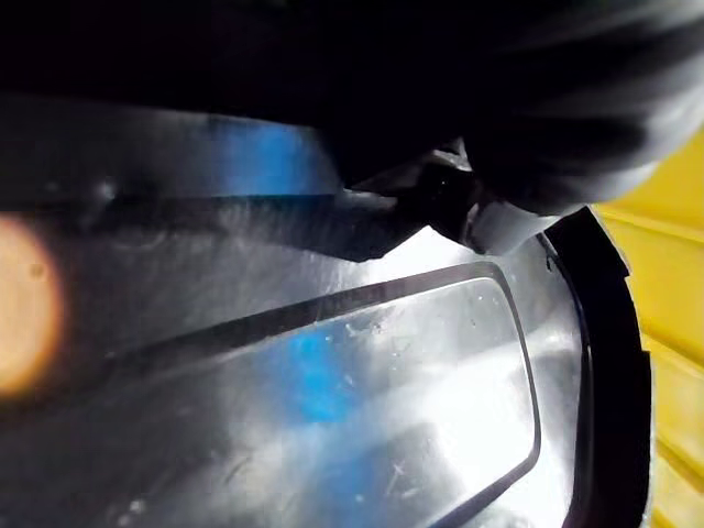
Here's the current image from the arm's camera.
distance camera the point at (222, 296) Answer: 74 mm
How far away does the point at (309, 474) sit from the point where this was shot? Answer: 87 mm
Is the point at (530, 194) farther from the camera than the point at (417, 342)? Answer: no
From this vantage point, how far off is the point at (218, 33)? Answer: 58 mm
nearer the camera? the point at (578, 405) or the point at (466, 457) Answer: the point at (466, 457)
